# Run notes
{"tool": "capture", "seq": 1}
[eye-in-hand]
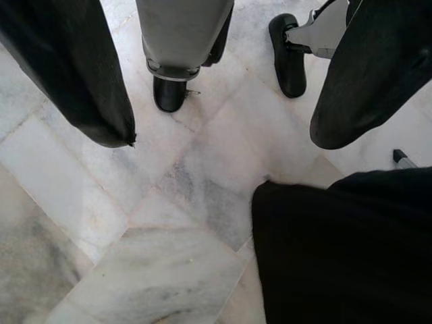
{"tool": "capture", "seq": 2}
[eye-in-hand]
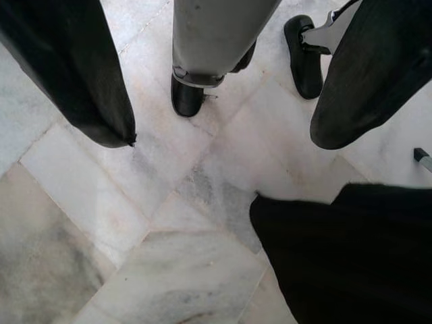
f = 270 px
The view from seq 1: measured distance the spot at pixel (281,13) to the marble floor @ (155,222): 569 mm.
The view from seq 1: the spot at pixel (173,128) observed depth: 596 mm.
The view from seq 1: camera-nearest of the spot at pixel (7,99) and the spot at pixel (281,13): The spot at pixel (7,99).
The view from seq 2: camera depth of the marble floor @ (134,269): 605 mm.
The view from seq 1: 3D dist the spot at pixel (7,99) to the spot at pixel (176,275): 516 mm.
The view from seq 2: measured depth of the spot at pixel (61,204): 573 mm.
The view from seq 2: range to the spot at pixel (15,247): 563 mm.
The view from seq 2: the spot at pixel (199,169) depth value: 612 mm.
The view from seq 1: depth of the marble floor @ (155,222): 604 mm.
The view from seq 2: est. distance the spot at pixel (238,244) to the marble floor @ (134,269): 247 mm.
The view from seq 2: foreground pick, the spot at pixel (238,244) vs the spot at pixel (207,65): The spot at pixel (207,65).
